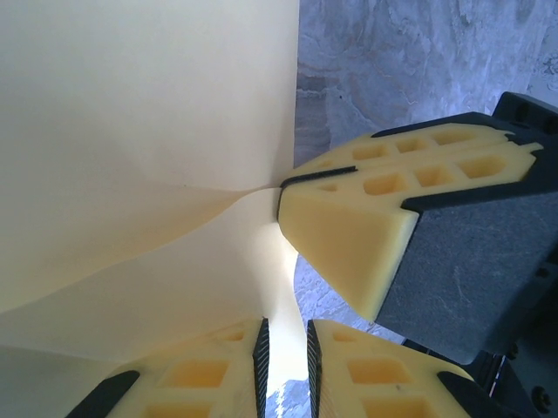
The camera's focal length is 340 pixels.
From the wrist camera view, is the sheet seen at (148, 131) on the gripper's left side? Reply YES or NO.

YES.

